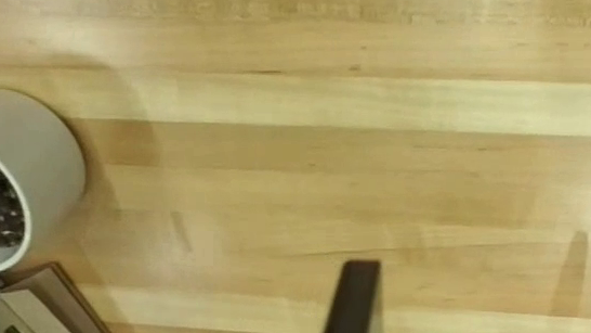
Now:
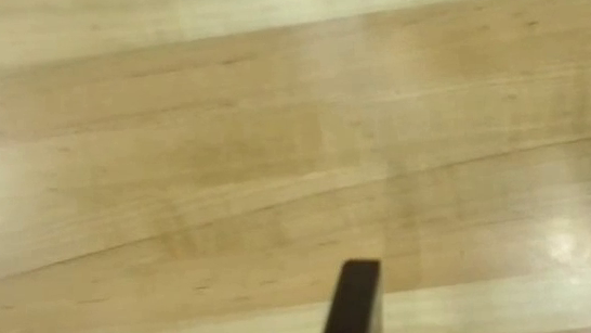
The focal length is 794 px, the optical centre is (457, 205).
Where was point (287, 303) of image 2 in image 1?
[479, 308]
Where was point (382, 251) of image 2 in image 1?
[555, 288]
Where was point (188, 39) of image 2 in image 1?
[459, 130]
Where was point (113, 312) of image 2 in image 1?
hidden
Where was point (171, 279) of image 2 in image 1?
[403, 277]
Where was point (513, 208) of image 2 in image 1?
out of view
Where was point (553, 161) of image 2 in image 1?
out of view
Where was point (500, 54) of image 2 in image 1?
out of view
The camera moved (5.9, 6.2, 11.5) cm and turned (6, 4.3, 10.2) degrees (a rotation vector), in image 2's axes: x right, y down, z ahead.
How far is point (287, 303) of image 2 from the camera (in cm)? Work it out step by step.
Same point in image 1: (479, 308)
Lens distortion: small
Without the rotation = (479, 308) rotated by (-6, -4.3, -10.2) degrees = (445, 393)
Shift in x = 445 - 287 = 158 px
Pixels from centre = 445 - 457 = -12 px
Depth = (focal length * move right - pixels from centre * move ahead) / shift = (794 * 5.9 - (-12) * 11.5) / 158 = (4684.6 - (-138)) / 158 = 4822.6 / 158 = 30.5 cm
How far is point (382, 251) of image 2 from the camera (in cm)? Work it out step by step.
Same point in image 1: (555, 288)
Lens distortion: small
Without the rotation = (555, 288) rotated by (-6, -4.3, -10.2) degrees = (517, 358)
Shift in x = 517 - 382 = 135 px
Pixels from centre = 517 - 457 = 60 px
Depth = (focal length * move right - pixels from centre * move ahead) / shift = (794 * 5.9 - 60 * 11.5) / 135 = (4684.6 - 690) / 135 = 3994.6 / 135 = 29.6 cm
